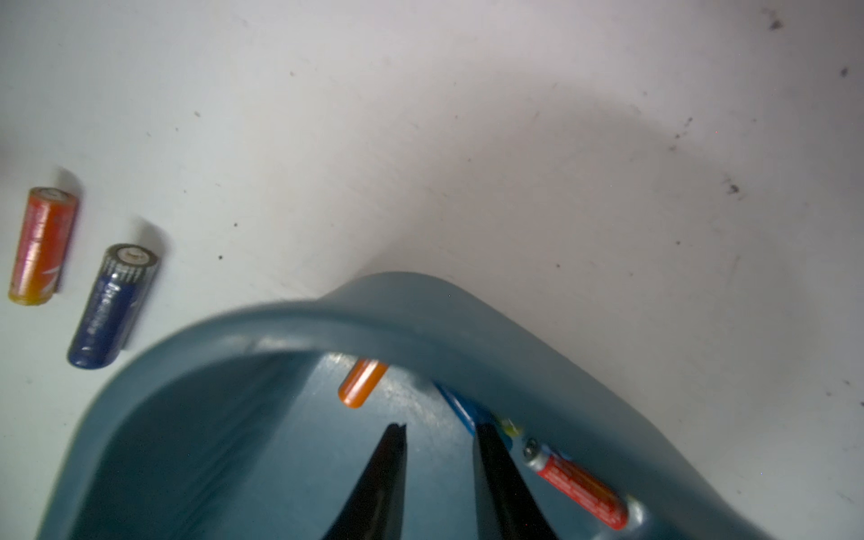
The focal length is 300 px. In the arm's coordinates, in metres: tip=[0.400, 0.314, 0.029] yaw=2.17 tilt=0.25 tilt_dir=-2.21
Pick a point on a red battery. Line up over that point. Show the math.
Red battery: pixel (562, 473)
Spot straight below the gripper: (437, 405)
Error right in the image: about 0.043 m
Error up in the image: about -0.016 m
Image right, in the arm's axes = (cos(yaw), sin(yaw)) = (cos(2.17), sin(2.17)) = (-0.564, 0.826)
Image up, in the arm's axes = (-sin(yaw), cos(yaw)) = (-0.826, -0.564)
Move = error right * image right + error up * image up = 0.043 * (-0.564, 0.826) + (-0.016) * (-0.826, -0.564) = (-0.011, 0.045) m
Target = tip + move = (0.400, 0.314) + (-0.011, 0.045) = (0.389, 0.359) m
Length of the move = sqrt((-0.011)^2 + 0.045^2) = 0.046 m
Lined up before moving (within 0.02 m)? 0.046 >= 0.02, so no
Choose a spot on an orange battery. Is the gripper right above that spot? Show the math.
Orange battery: pixel (367, 372)
Spot straight below the gripper: (437, 405)
Error right in the image: about -0.026 m
Error up in the image: about 0.014 m
Image right, in the arm's axes = (cos(yaw), sin(yaw)) = (cos(2.17), sin(2.17)) = (-0.564, 0.826)
Image up, in the arm's axes = (-sin(yaw), cos(yaw)) = (-0.826, -0.564)
Move = error right * image right + error up * image up = -0.026 * (-0.564, 0.826) + 0.014 * (-0.826, -0.564) = (0.003, -0.029) m
Target = tip + move = (0.400, 0.314) + (0.003, -0.029) = (0.403, 0.285) m
Length of the move = sqrt(0.003^2 + (-0.029)^2) = 0.029 m
Lined up (within 0.02 m)? 0.029 >= 0.02, so no
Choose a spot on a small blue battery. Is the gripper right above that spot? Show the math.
Small blue battery: pixel (127, 271)
Spot straight below the gripper: (437, 405)
Error right in the image: about -0.107 m
Error up in the image: about 0.046 m
Image right, in the arm's axes = (cos(yaw), sin(yaw)) = (cos(2.17), sin(2.17)) = (-0.564, 0.826)
Image up, in the arm's axes = (-sin(yaw), cos(yaw)) = (-0.826, -0.564)
Move = error right * image right + error up * image up = -0.107 * (-0.564, 0.826) + 0.046 * (-0.826, -0.564) = (0.022, -0.114) m
Target = tip + move = (0.400, 0.314) + (0.022, -0.114) = (0.422, 0.200) m
Length of the move = sqrt(0.022^2 + (-0.114)^2) = 0.116 m
Lined up (within 0.02 m)? 0.116 >= 0.02, so no
